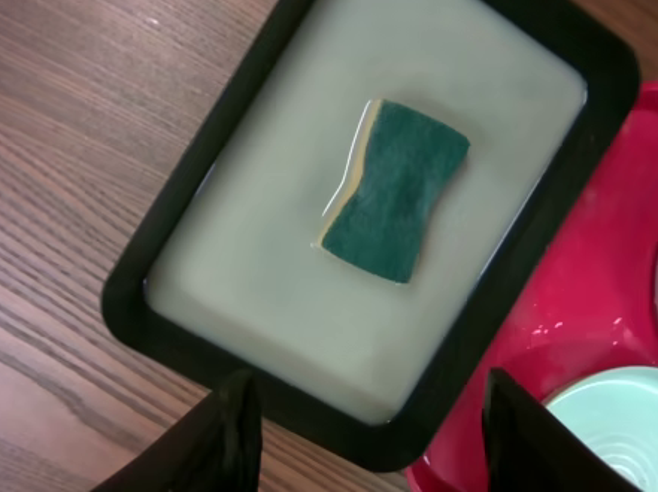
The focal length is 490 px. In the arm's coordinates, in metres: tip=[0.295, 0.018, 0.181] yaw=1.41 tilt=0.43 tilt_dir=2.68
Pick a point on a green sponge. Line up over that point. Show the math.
Green sponge: pixel (409, 149)
Where the gripper would land: (325, 267)
Offset right in the image ~ 0.043 m
Offset up in the image ~ 0.066 m
Image right, in the arm's axes = (cos(yaw), sin(yaw)) = (cos(1.41), sin(1.41)) = (0.160, 0.987)
Image up, in the arm's axes = (-sin(yaw), cos(yaw)) = (-0.987, 0.160)
Move = offset right * image right + offset up * image up = 0.043 * (0.160, 0.987) + 0.066 * (-0.987, 0.160) = (-0.058, 0.053) m
New position = tip + move = (0.295, 0.018) + (-0.058, 0.053) = (0.237, 0.071) m
Distance to move = sqrt((-0.058)**2 + 0.053**2) = 0.079 m
Lined up already (within 0.02 m)? 0.079 >= 0.02, so no
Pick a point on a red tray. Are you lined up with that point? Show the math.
Red tray: pixel (578, 333)
Where the gripper would land: (325, 267)
Offset right in the image ~ 0.161 m
Offset up in the image ~ -0.044 m
Image right, in the arm's axes = (cos(yaw), sin(yaw)) = (cos(1.41), sin(1.41)) = (0.160, 0.987)
Image up, in the arm's axes = (-sin(yaw), cos(yaw)) = (-0.987, 0.160)
Move = offset right * image right + offset up * image up = 0.161 * (0.160, 0.987) + (-0.044) * (-0.987, 0.160) = (0.069, 0.152) m
New position = tip + move = (0.295, 0.018) + (0.069, 0.152) = (0.364, 0.170) m
Distance to move = sqrt(0.069**2 + 0.152**2) = 0.167 m
Lined up (within 0.02 m)? 0.167 >= 0.02, so no
